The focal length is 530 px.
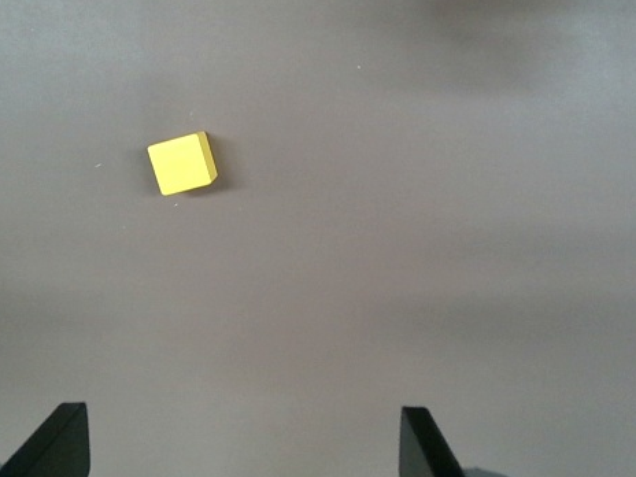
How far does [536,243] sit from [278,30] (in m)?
0.35

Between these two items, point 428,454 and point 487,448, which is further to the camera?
point 487,448

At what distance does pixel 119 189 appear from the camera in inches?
21.36

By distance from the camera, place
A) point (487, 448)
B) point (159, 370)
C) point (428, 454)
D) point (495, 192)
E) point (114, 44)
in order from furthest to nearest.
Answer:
1. point (487, 448)
2. point (159, 370)
3. point (495, 192)
4. point (114, 44)
5. point (428, 454)

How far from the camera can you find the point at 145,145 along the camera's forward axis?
0.53 metres

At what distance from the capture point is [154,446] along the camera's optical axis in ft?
2.04

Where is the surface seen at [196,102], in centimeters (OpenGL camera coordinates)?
(-12.2, 13.8, -52.4)

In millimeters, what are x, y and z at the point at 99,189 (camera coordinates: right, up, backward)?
(-230, 51, -542)

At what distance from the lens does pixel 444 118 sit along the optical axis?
1.766 ft

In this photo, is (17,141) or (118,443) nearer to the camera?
(17,141)

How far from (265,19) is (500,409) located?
49.7cm

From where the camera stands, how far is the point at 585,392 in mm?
622

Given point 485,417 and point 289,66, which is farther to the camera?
point 485,417

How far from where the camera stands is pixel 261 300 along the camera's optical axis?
22.82 inches

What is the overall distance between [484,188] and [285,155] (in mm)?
208

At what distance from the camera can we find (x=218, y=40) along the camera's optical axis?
1.673 ft

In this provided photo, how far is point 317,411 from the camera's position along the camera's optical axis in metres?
0.62

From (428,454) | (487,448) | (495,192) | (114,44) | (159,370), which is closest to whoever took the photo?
(428,454)

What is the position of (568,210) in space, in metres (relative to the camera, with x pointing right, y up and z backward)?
(0.260, 0.030, -0.568)

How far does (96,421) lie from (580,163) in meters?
0.60

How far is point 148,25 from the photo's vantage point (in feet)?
1.65

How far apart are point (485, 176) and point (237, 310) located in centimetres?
29.8

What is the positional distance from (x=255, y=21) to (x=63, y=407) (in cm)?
44.6
